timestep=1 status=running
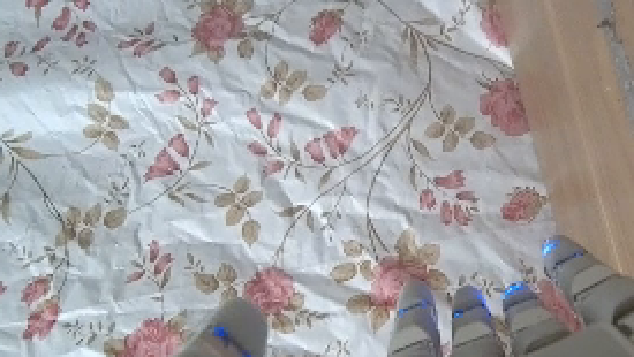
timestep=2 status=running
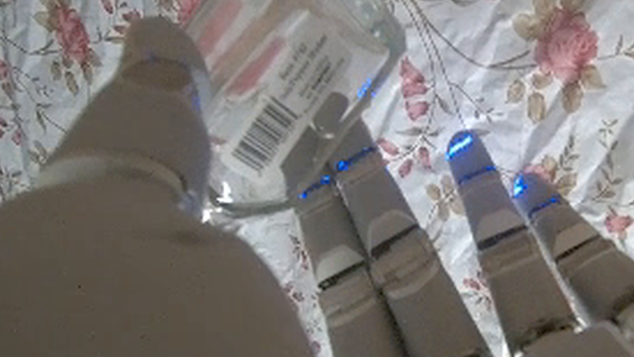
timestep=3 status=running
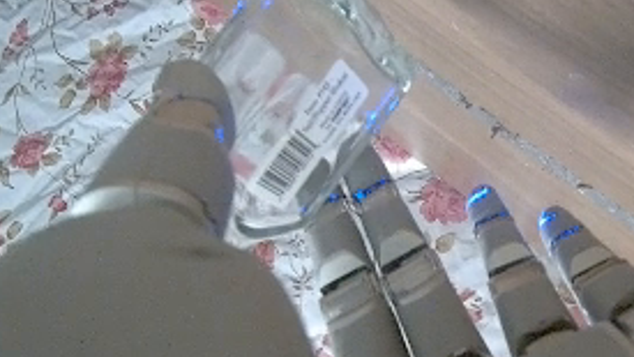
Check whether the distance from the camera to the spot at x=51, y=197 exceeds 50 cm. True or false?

true

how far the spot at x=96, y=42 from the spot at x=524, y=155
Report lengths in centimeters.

61.1 cm

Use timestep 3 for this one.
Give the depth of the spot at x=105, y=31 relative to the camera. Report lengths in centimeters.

75.2 cm

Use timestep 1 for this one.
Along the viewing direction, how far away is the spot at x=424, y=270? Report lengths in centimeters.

48.5 cm

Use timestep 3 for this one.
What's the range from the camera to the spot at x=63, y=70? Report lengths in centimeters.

75.7 cm

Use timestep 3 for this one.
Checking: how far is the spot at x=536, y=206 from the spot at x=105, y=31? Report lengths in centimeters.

59.2 cm

